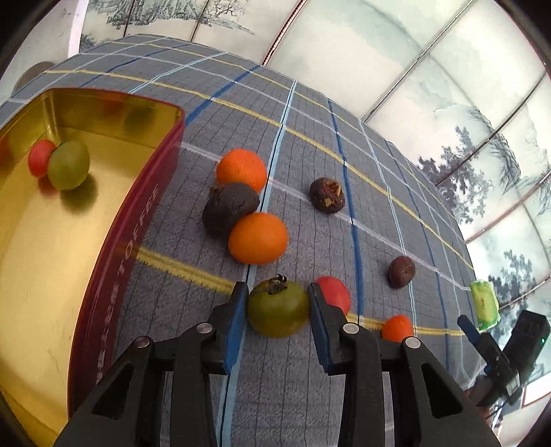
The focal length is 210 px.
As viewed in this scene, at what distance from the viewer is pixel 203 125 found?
197 mm

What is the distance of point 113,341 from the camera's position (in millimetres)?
77

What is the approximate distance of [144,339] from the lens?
0.063 metres

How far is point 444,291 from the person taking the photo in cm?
27.3

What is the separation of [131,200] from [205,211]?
0.168ft

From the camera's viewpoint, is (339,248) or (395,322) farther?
(339,248)

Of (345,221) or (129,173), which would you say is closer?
(129,173)

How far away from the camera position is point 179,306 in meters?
0.109

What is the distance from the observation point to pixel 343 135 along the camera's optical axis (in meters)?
0.363

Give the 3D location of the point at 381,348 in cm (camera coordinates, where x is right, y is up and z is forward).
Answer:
(4.0, -4.4, 6.4)

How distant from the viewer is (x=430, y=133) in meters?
0.687

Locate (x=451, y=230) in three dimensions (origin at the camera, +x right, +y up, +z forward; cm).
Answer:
(53.7, 0.5, 48.5)

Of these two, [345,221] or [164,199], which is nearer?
[164,199]

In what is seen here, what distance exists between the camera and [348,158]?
31.0cm

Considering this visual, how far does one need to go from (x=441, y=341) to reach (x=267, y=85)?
534 millimetres

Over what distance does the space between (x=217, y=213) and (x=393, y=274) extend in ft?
0.606

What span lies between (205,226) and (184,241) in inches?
0.73
